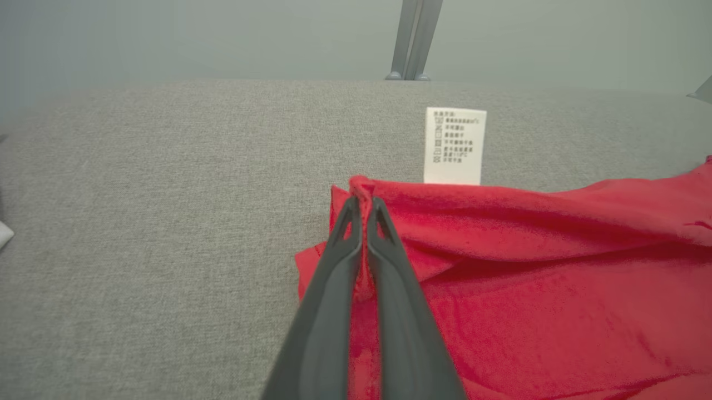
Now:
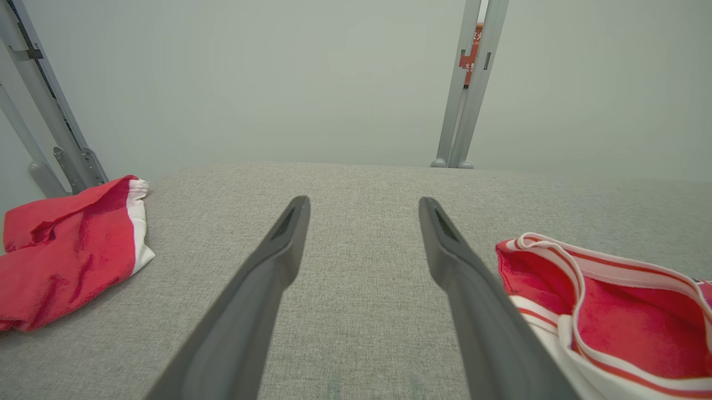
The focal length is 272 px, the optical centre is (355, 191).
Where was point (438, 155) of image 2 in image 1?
[393, 68]
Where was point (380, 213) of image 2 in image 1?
[336, 141]
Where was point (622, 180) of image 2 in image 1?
[588, 90]
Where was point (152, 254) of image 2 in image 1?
[10, 232]
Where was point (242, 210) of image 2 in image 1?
[141, 151]
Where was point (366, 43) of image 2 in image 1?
out of view
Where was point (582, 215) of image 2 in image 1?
[559, 130]
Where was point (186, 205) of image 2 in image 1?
[56, 151]
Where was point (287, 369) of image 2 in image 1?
[232, 375]
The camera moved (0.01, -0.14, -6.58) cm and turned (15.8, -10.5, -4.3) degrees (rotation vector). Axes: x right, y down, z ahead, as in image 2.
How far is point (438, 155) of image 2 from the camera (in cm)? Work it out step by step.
In image 1: (393, 68)
Lens distortion: small
With the camera's turn undone = (393, 68) rotated by (-15.8, 10.5, 4.3) degrees = (447, 152)
Shift in x = 447 - 438 = 9 px, too small to triangulate
Estimated depth ≈ 70.8 cm
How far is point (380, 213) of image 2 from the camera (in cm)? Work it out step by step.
In image 1: (336, 141)
Lens distortion: small
With the camera's turn undone = (336, 141) rotated by (-15.8, 10.5, 4.3) degrees = (387, 217)
Shift in x = 387 - 380 = 7 px, too small to triangulate
Estimated depth ≈ 29.8 cm
